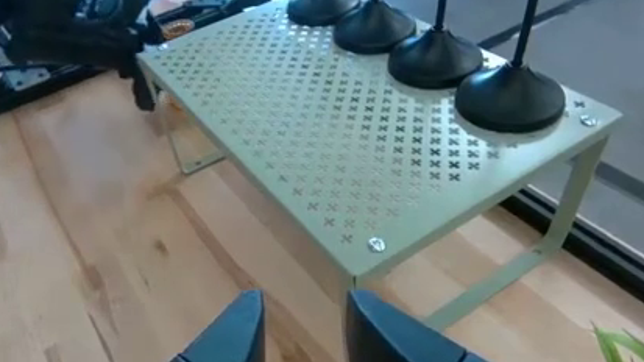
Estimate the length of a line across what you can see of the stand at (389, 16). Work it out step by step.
Real size ≈ 4.6 cm
Endpoints: (363, 3), (413, 29)
Size in pixels = √((413 − 363)² + (29 − 3)²) = 56 px
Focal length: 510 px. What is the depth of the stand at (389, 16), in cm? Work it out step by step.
Depth = focal length × real size ÷ size in pixels = 510 × 4.6 ÷ 56 = 41.9 cm
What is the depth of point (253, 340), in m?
0.081
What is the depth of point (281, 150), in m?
0.337
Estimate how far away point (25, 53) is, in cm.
53.2
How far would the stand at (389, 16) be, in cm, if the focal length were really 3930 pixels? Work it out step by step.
Depth = focal length × real size ÷ size in pixels = 3930 × 4.6 ÷ 56 = 322.8 cm
